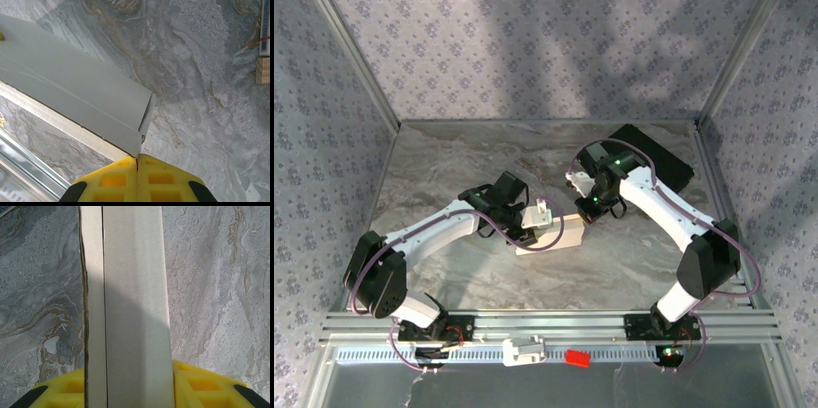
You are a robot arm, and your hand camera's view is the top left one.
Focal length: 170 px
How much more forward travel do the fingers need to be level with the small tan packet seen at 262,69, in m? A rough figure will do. About 0.12 meters
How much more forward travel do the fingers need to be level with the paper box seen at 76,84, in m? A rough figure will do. About 0.05 meters
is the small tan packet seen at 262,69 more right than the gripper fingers Yep
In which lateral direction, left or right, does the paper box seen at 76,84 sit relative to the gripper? Left
